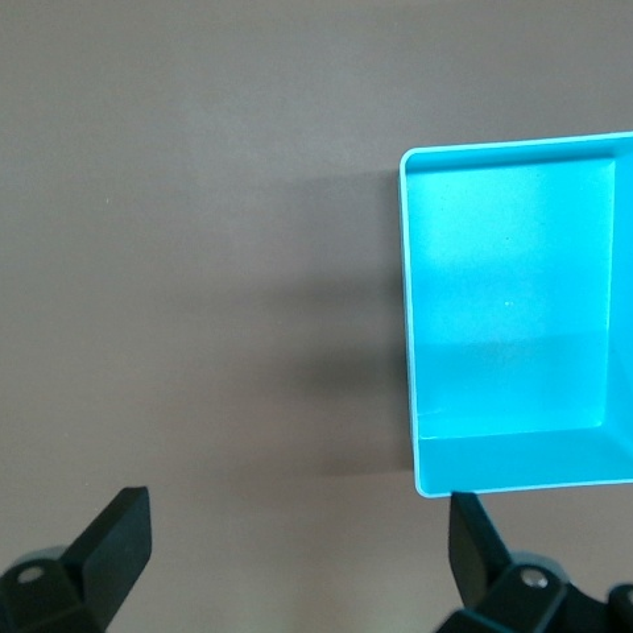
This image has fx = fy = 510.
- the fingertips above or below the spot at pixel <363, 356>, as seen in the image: below
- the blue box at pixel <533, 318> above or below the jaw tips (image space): above
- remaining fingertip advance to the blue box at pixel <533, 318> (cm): 39
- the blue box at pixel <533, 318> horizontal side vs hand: right
